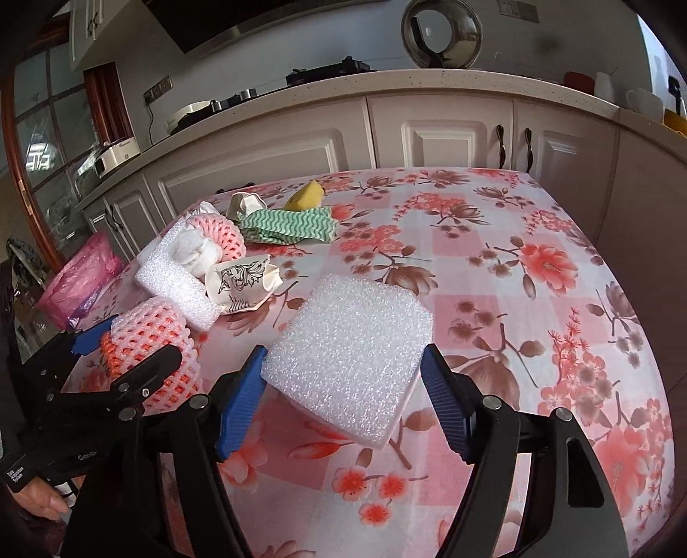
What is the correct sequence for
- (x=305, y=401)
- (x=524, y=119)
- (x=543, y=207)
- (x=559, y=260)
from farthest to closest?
(x=524, y=119) > (x=543, y=207) > (x=559, y=260) > (x=305, y=401)

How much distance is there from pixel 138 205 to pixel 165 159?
0.294 metres

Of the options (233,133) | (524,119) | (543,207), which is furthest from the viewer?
(233,133)

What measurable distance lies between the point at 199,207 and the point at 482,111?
0.519 m

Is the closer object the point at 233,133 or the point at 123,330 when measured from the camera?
the point at 123,330

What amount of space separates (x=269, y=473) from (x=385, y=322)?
12.3 cm

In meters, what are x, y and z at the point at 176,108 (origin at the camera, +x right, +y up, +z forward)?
(-0.900, 0.932, 0.958)

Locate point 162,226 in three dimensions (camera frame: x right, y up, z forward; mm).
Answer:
(-663, 205, 775)

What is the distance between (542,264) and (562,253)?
0.146 ft

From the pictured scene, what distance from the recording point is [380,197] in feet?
1.266

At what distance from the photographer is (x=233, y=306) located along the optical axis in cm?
22.2

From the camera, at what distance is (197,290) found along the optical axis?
204 millimetres

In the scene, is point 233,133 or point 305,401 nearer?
point 305,401

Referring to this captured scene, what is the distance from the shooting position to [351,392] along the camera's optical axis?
102 millimetres

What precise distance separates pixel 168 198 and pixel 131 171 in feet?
0.607

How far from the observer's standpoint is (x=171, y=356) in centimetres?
12.2

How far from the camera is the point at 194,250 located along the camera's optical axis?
0.202 m

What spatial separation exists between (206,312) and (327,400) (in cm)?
15.7

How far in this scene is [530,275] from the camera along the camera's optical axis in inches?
8.41

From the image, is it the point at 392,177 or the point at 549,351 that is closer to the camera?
the point at 549,351

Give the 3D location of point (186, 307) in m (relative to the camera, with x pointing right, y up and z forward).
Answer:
(-0.136, -0.020, 0.197)

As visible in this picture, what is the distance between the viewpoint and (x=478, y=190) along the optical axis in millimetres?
365

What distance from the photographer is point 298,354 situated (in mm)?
115
